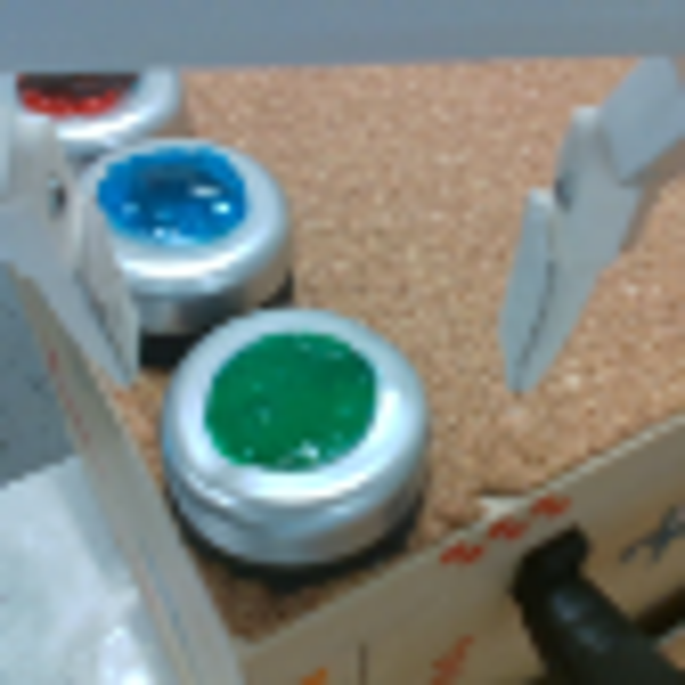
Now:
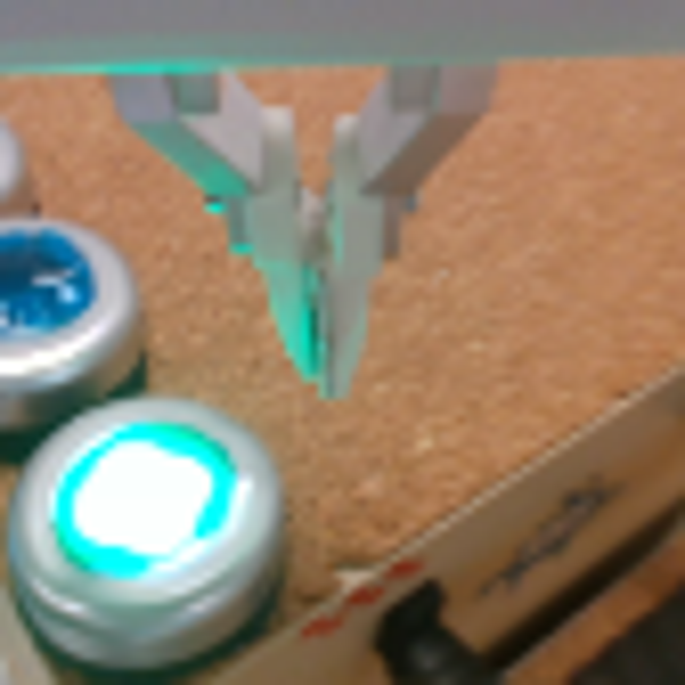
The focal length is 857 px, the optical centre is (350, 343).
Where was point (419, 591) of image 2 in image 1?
[565, 534]
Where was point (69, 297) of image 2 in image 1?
[224, 211]
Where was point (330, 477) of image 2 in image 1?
[474, 406]
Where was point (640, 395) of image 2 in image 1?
out of view
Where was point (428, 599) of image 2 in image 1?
[574, 544]
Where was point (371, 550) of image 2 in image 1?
[515, 482]
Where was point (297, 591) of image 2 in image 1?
[438, 513]
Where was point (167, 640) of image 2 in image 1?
[309, 540]
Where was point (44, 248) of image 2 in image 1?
[201, 165]
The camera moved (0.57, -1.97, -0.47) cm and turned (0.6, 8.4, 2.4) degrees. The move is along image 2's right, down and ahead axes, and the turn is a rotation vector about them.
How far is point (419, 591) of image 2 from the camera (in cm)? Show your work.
Same point in image 1: (565, 534)
Lens distortion: small
Without the rotation = (565, 534) rotated by (-0.6, -8.4, -2.4) degrees = (443, 532)
Parallax in y = 532 - 591 = -59 px
Pixels from centre = 532 - 343 = 189 px
Depth = (focal length * move down - pixels from centre * move ahead) / parallax = (857 * (-1.97) - 189 * (-0.47)) / (-59) = (-1688.29 - (-88.83)) / (-59) = -1599.46 / (-59) = 27.1 cm
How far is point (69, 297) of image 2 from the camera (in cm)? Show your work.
Same point in image 1: (224, 211)
Lens distortion: small
Without the rotation = (224, 211) rotated by (-0.6, -8.4, -2.4) degrees = (87, 224)
Parallax in y = 224 - 297 = -73 px
Pixels from centre = 224 - 343 = -119 px
Depth = (focal length * move down - pixels from centre * move ahead) / parallax = (857 * (-1.97) - (-119) * (-0.47)) / (-73) = (-1688.29 - 55.93) / (-73) = -1744.22 / (-73) = 23.9 cm
